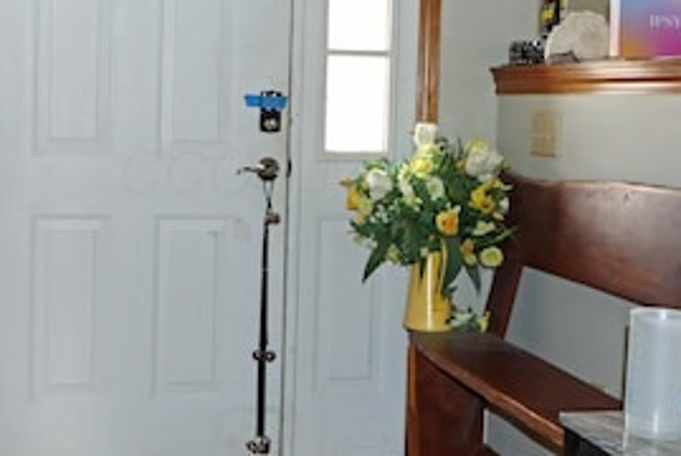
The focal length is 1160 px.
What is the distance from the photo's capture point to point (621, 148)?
2.85 m

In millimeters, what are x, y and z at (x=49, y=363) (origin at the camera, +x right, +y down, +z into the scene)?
(-846, 392, 3344)

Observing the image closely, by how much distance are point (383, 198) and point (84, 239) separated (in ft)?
2.87

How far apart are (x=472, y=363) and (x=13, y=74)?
1.50 metres

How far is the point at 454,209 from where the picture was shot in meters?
3.18

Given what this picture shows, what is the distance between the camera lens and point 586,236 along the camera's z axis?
2927 mm

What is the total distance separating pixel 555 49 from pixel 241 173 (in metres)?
0.97

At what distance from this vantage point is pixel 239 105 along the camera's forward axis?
339 cm

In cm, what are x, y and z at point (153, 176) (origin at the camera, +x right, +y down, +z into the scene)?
(-55, -15, 335)

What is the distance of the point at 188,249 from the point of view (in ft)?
11.2

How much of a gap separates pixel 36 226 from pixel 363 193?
942 mm

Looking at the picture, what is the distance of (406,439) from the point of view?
348 centimetres

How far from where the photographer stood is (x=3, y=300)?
3.29 metres

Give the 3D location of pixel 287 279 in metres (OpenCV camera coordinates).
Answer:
(-0.16, 0.15, 3.48)

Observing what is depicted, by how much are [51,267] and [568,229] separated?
1454mm

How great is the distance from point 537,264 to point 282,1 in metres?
1.06

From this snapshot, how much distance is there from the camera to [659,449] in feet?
5.62

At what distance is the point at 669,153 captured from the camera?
262 centimetres
